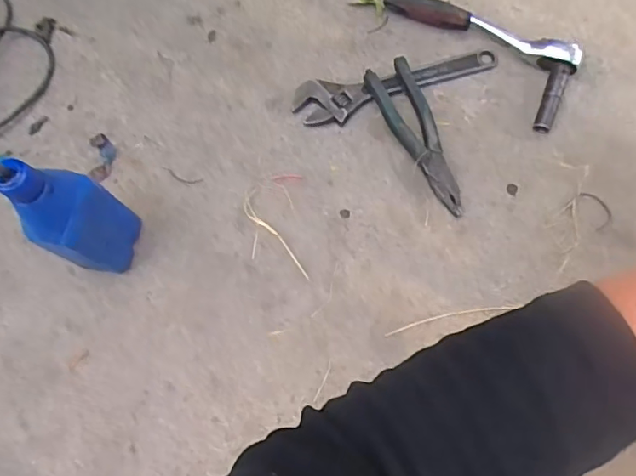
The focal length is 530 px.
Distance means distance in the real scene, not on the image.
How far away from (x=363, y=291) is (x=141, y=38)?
0.407 m

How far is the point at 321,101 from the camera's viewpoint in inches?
23.84

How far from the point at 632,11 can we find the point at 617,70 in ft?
0.269

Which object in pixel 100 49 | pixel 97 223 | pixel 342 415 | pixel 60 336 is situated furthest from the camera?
pixel 100 49

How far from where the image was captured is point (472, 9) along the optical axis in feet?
2.096

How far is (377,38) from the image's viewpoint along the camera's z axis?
0.636m

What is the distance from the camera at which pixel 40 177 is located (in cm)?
42.8

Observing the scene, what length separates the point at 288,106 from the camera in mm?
619

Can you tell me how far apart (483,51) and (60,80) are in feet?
1.635

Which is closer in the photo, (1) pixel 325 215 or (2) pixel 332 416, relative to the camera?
(2) pixel 332 416

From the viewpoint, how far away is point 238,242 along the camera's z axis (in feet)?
1.912

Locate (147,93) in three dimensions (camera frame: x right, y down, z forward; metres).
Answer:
(-0.198, -0.170, 0.637)

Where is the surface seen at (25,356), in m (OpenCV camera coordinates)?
(-0.292, 0.119, 0.553)

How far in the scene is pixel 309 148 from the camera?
60.7cm

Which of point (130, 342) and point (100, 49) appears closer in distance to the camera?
point (130, 342)

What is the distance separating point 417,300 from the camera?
547mm

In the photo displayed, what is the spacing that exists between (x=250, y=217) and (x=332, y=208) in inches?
3.53

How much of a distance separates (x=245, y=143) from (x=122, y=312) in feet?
0.744

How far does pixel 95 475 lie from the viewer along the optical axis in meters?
0.504

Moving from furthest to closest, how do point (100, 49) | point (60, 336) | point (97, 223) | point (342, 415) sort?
point (100, 49), point (60, 336), point (97, 223), point (342, 415)

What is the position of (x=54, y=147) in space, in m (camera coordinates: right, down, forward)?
(-0.297, -0.103, 0.625)

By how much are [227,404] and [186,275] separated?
0.141m
